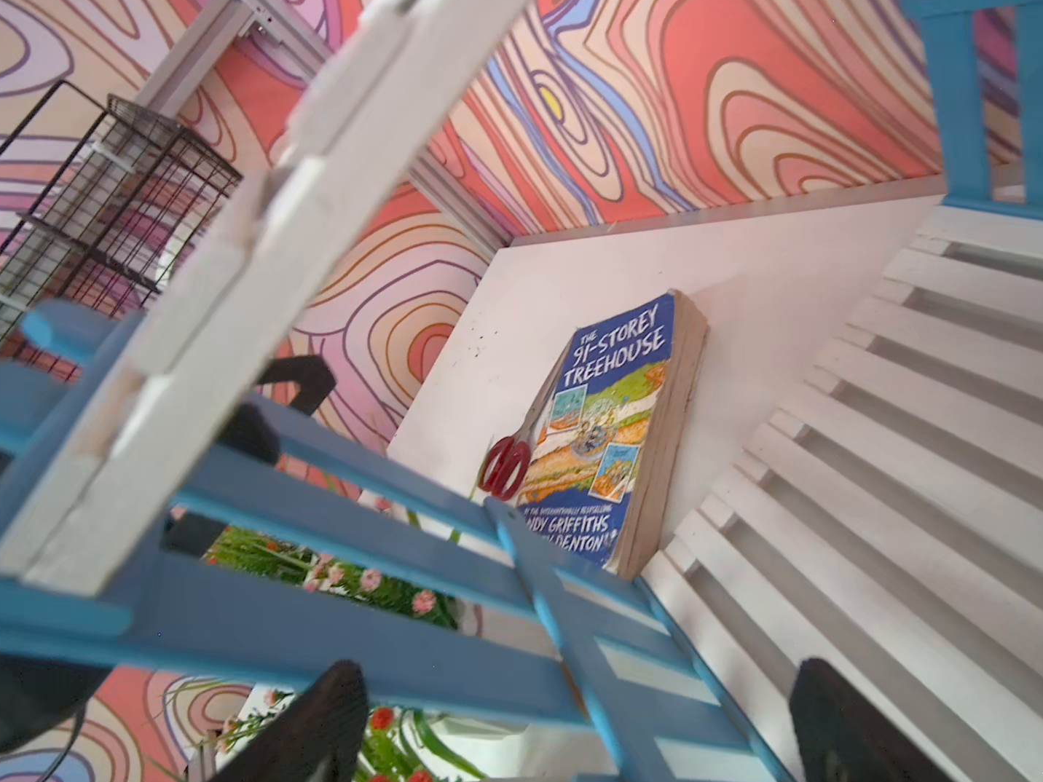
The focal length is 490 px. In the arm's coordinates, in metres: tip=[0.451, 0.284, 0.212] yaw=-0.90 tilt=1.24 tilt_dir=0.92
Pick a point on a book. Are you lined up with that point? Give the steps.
Book: pixel (618, 388)
Going straight down, the gripper lands at: (839, 776)
Gap right in the picture ≈ -0.082 m
Gap up in the picture ≈ 0.230 m
Picture right, in the arm's axes = (cos(yaw), sin(yaw)) = (cos(-0.90), sin(-0.90)) = (0.622, -0.783)
Picture up, in the arm's axes = (-sin(yaw), cos(yaw)) = (0.783, 0.622)
Move = gap right × picture right + gap up × picture up = -0.082 × (0.622, -0.783) + 0.230 × (0.783, 0.622) = (0.129, 0.207) m
Goal = tip + move = (0.451, 0.284) + (0.129, 0.207) = (0.580, 0.491) m
Length of the move = √(0.129² + 0.207²) = 0.244 m
Lined up (within 0.02 m)? 0.244 ≥ 0.02, so no
